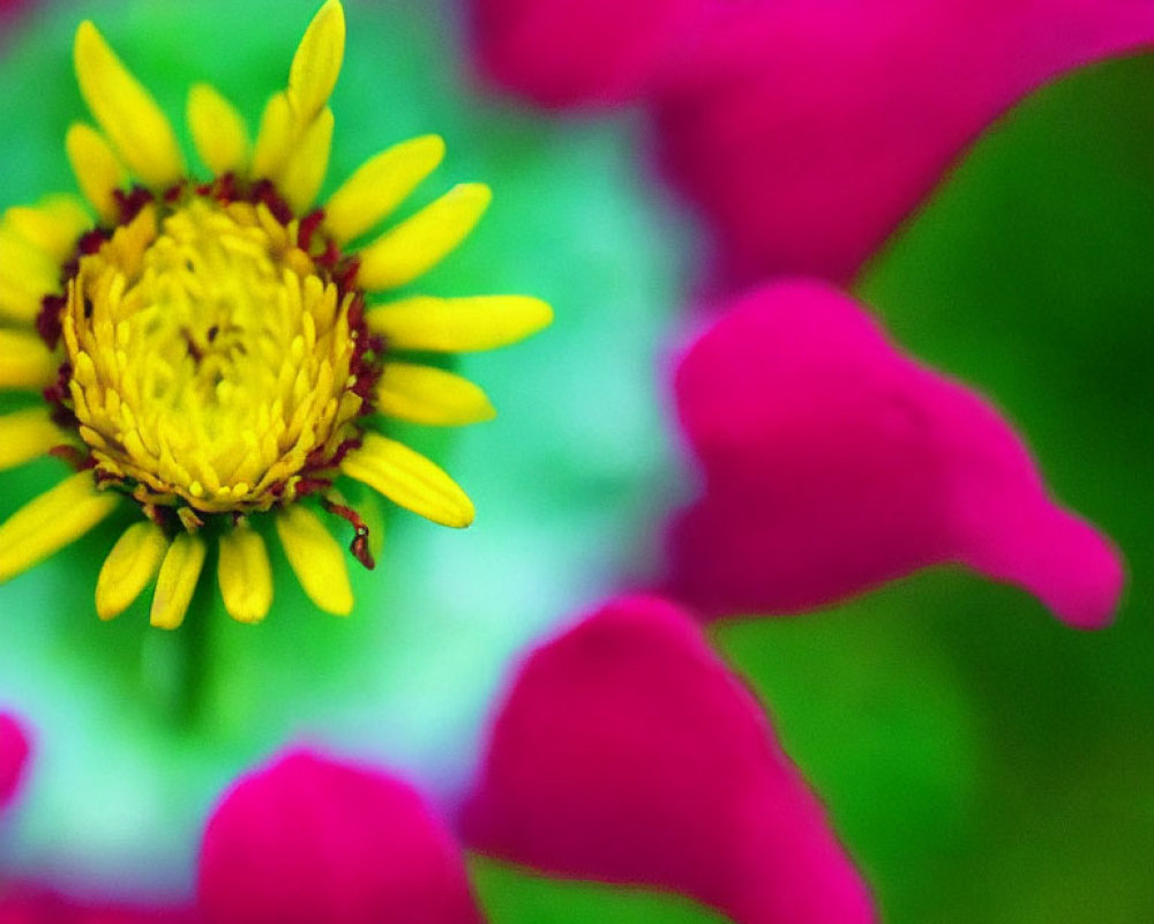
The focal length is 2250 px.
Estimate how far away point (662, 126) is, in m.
0.11
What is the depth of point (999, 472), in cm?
10.2
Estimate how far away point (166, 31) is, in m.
0.12
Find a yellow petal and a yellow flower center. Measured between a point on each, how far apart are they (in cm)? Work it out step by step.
Yellow petal: at (459, 321), depth: about 11.1 cm
Yellow flower center: at (216, 357), depth: about 11.0 cm
Gap in the image plane: about 1.2 cm
Depth gap = 11.1 - 11.0 = 0.1 cm
Straight-line distance = sqrt(gap in the image plane^2 + depth gap^2) = sqrt(1.2^2 + 0.1^2) = 1.2 cm
